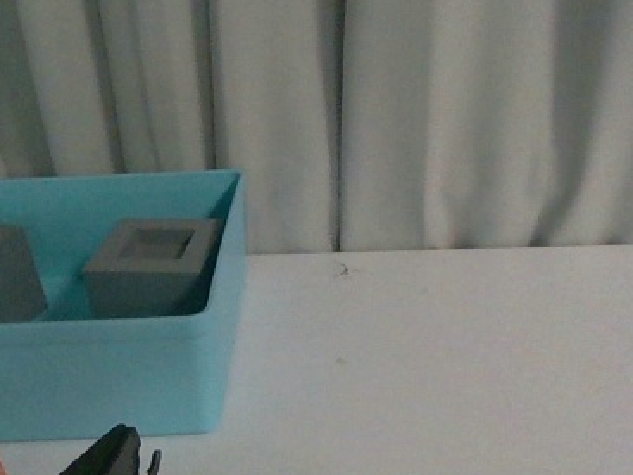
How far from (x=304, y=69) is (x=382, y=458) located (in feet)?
1.106

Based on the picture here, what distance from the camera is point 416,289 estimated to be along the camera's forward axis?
0.632 m

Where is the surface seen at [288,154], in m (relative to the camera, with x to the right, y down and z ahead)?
(-0.025, -0.077, 0.647)

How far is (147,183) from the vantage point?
24.70 inches

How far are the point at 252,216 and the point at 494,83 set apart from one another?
0.842ft

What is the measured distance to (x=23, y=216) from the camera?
0.641 m

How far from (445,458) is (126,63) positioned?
0.414 metres

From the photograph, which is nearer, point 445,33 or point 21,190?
point 445,33

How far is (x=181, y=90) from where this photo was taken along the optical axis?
607 millimetres

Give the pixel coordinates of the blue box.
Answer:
(7, 373)

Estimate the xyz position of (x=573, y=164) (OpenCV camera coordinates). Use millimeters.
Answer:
(243, -68, 646)

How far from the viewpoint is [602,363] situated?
20.77 inches

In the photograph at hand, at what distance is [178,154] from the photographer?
0.638 m

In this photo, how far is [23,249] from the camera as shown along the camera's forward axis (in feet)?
1.904

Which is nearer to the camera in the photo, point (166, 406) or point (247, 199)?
point (166, 406)

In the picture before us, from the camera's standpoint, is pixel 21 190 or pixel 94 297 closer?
pixel 94 297

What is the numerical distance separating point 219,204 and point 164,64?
130mm

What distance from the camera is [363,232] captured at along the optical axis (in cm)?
68.9
